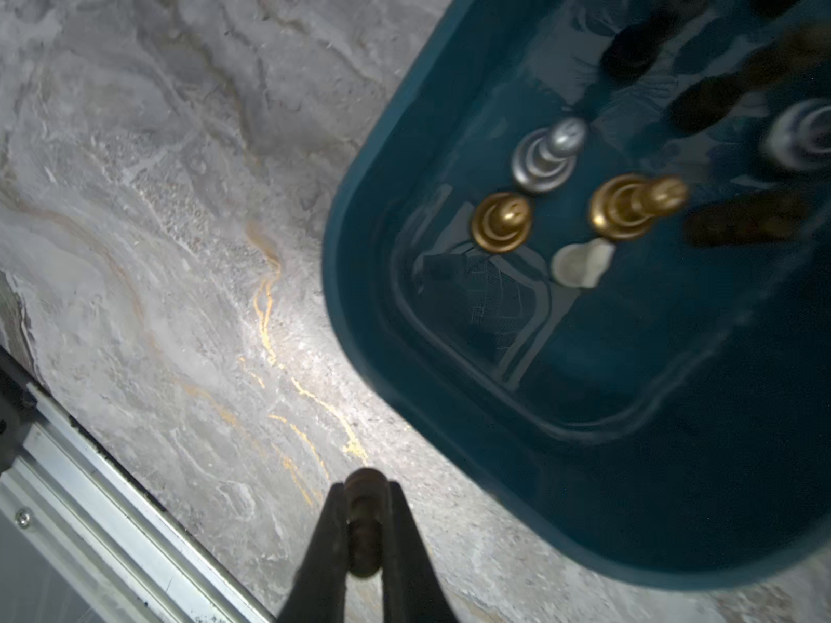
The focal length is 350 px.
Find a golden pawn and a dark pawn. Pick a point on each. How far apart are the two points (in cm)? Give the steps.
Golden pawn: at (631, 200), depth: about 13.2 cm
Dark pawn: at (763, 217), depth: about 11.3 cm
Offset across the image: about 3.1 cm
Depth offset = 13.2 - 11.3 = 1.9 cm
Distance = sqrt(offset across the image^2 + depth offset^2) = sqrt(3.1^2 + 1.9^2) = 3.6 cm
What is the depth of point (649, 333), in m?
0.15
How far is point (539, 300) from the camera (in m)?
0.16
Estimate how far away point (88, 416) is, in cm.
21.8
